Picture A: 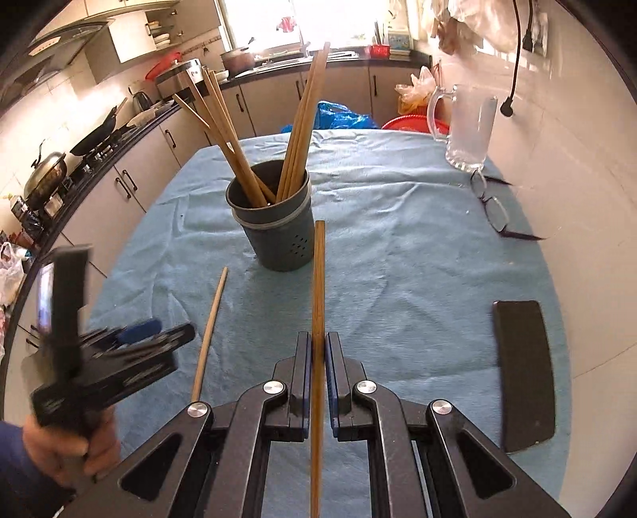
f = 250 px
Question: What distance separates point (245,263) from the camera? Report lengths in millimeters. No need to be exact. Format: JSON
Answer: {"result_mm": 296}

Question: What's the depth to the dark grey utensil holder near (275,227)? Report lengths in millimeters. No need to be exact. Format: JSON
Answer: {"result_mm": 218}

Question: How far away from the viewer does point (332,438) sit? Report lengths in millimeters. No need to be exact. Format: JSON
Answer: {"result_mm": 175}

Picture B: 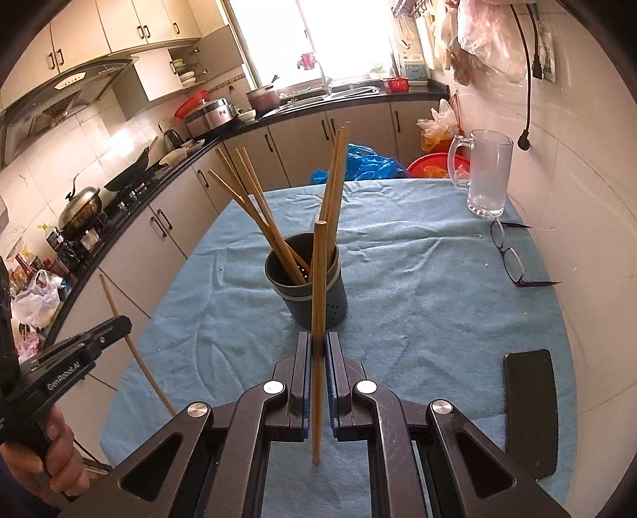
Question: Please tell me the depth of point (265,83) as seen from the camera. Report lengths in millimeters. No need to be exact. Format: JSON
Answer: {"result_mm": 1531}

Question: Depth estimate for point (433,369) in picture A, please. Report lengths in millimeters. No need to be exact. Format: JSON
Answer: {"result_mm": 196}

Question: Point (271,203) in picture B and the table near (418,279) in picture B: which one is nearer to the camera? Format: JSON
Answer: {"result": "table near (418,279) in picture B"}

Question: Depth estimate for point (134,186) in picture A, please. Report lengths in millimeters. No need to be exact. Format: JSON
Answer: {"result_mm": 883}

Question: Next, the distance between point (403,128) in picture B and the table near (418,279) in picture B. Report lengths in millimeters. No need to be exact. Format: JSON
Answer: {"result_mm": 1199}

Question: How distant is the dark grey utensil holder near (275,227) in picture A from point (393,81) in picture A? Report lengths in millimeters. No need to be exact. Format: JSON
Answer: {"result_mm": 1317}

